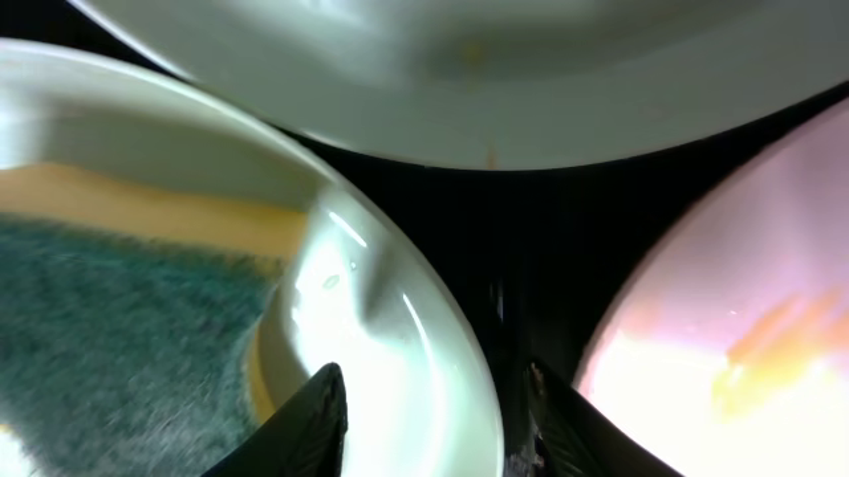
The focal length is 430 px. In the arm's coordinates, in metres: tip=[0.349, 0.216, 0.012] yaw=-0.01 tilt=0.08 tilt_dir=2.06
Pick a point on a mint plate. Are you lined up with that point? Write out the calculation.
Mint plate: pixel (399, 346)
Spot straight below the gripper: (422, 349)
Offset right in the image: about -0.006 m
Offset up in the image: about 0.001 m
Image right, in the arm's axes = (cos(yaw), sin(yaw)) = (cos(-0.01), sin(-0.01)) = (1.000, -0.010)
Image up, in the arm's axes = (-sin(yaw), cos(yaw)) = (0.010, 1.000)
Move = offset right * image right + offset up * image up = -0.006 * (1.000, -0.010) + 0.001 * (0.010, 1.000) = (-0.006, 0.001) m
Target = tip + move = (0.349, 0.216) + (-0.006, 0.001) = (0.343, 0.217) m
Length of the move = sqrt((-0.006)^2 + 0.001^2) = 0.006 m
Lined up (within 0.02 m)? 0.006 < 0.02, so yes
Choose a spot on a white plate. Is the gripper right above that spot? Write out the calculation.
White plate: pixel (717, 318)
Spot straight below the gripper: (422, 349)
Offset right in the image: about 0.066 m
Offset up in the image: about 0.016 m
Image right, in the arm's axes = (cos(yaw), sin(yaw)) = (cos(-0.01), sin(-0.01)) = (1.000, -0.010)
Image up, in the arm's axes = (-sin(yaw), cos(yaw)) = (0.010, 1.000)
Move = offset right * image right + offset up * image up = 0.066 * (1.000, -0.010) + 0.016 * (0.010, 1.000) = (0.066, 0.015) m
Target = tip + move = (0.349, 0.216) + (0.066, 0.015) = (0.415, 0.231) m
Length of the move = sqrt(0.066^2 + 0.015^2) = 0.068 m
Lined up (within 0.02 m)? 0.068 >= 0.02, so no
